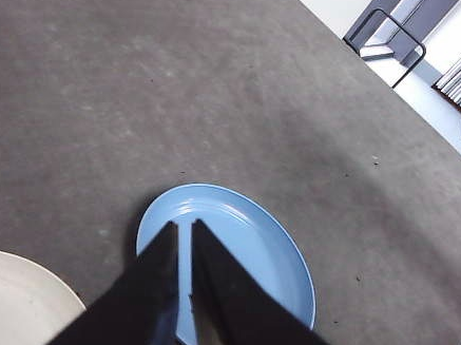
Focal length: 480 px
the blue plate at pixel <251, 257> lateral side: right
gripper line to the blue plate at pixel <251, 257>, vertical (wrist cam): 26 cm down
